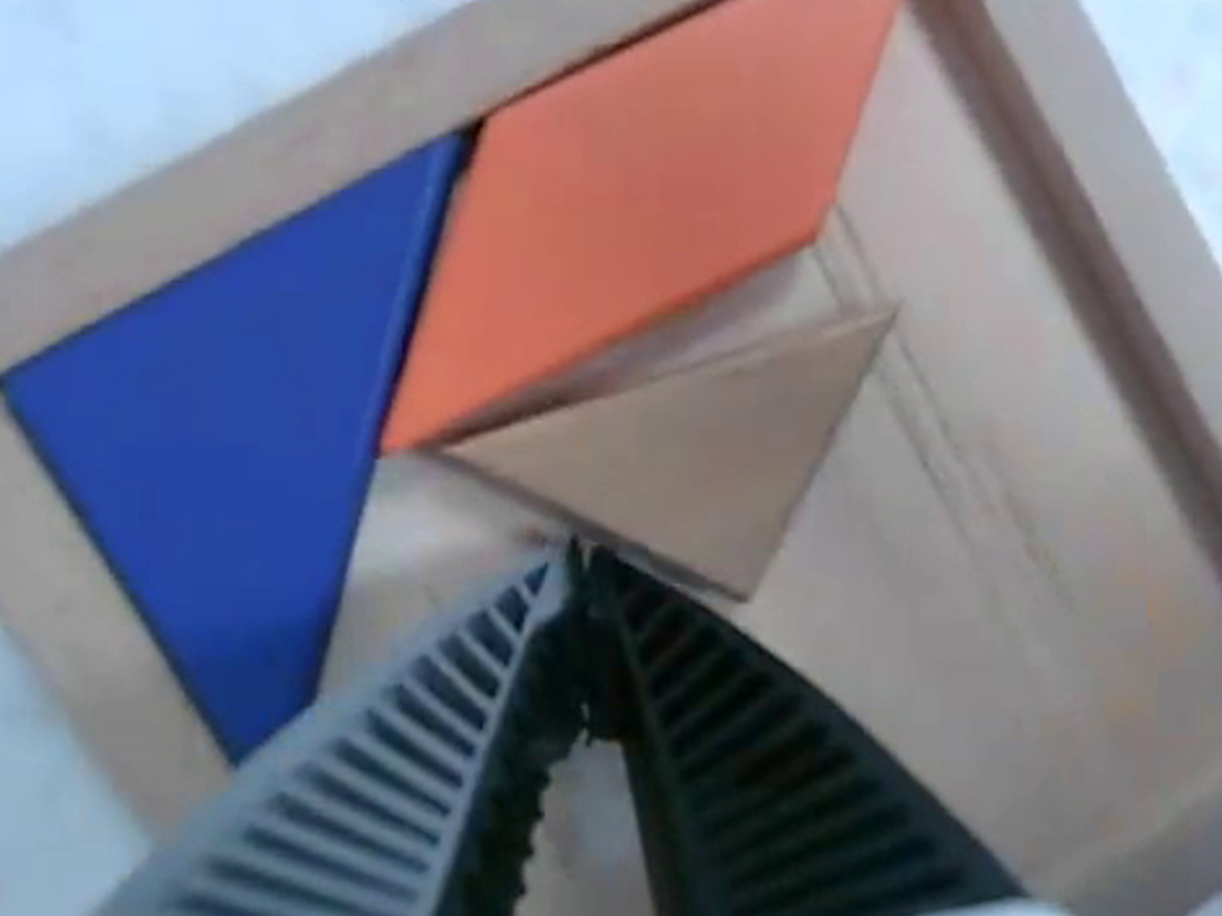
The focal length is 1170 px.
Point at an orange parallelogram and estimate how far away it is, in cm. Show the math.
Location: (649, 169)
Opposite edges: (592, 61), (713, 291)
Size in pixels = sqrt((713 - 592)^2 + (291 - 61)^2) = 260 px
Real size: about 2.6 cm
Distance = focal length * real size / size in pixels = 1170 * 2.6 / 260 = 11.7 cm
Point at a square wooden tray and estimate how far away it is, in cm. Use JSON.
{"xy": [1116, 219], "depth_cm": 12.5}
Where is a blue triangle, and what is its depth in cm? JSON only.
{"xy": [208, 452], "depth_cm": 11.6}
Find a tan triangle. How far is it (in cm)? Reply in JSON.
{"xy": [673, 442], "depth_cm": 12.0}
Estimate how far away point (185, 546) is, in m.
0.116
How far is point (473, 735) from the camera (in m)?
0.097
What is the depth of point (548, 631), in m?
0.112
